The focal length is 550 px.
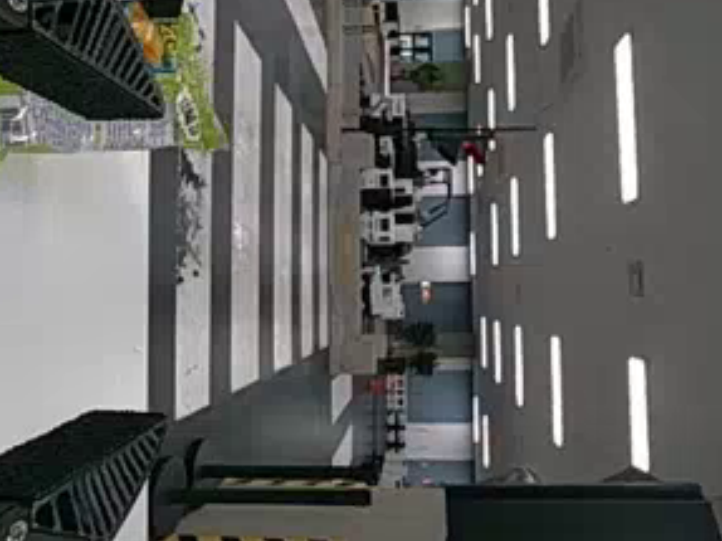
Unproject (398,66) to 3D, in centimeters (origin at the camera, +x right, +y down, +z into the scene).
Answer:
(87.1, -474.2, 1259.6)

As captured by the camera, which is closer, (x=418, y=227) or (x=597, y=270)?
(x=597, y=270)

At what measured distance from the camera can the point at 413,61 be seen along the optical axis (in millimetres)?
12523

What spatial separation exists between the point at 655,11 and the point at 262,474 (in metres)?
3.786

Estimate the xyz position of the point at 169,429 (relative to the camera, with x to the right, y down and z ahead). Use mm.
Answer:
(-847, 702, 2427)

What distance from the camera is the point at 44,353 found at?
0.511 m

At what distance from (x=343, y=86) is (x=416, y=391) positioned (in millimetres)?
8593

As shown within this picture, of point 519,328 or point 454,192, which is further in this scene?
point 454,192

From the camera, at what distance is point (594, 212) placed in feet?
16.132

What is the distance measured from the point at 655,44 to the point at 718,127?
1061 mm

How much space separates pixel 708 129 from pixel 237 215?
273.5 centimetres

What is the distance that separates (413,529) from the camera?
245.6 cm

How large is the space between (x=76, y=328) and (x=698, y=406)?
3.485 metres

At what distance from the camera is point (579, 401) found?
5485mm

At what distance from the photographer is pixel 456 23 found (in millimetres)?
12255

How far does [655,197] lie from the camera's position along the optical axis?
11.945 ft

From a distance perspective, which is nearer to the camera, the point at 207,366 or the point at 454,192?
the point at 207,366

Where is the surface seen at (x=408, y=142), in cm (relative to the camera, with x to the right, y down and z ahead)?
(88.9, -240.5, 1018.2)

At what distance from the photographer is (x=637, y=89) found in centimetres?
389.4

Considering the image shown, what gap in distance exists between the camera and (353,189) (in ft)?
25.337

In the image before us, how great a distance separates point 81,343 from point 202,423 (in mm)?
2402

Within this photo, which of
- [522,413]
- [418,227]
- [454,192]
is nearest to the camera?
[522,413]

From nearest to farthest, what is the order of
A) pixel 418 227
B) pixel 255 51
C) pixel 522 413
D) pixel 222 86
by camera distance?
1. pixel 222 86
2. pixel 255 51
3. pixel 522 413
4. pixel 418 227
